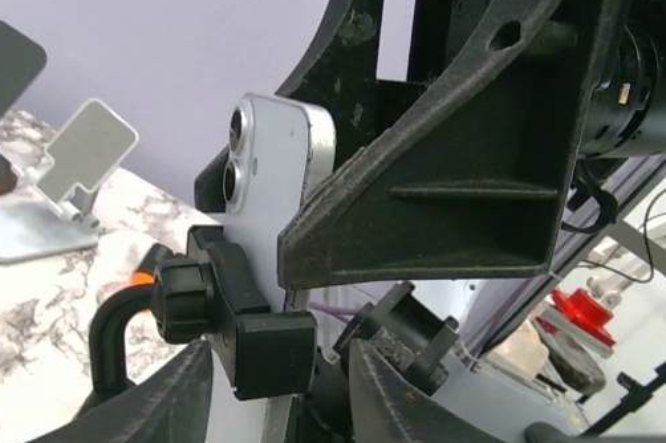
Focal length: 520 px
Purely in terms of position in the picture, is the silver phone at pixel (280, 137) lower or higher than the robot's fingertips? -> Higher
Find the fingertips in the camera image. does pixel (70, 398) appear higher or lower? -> Lower
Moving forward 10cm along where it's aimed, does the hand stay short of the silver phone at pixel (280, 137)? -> No
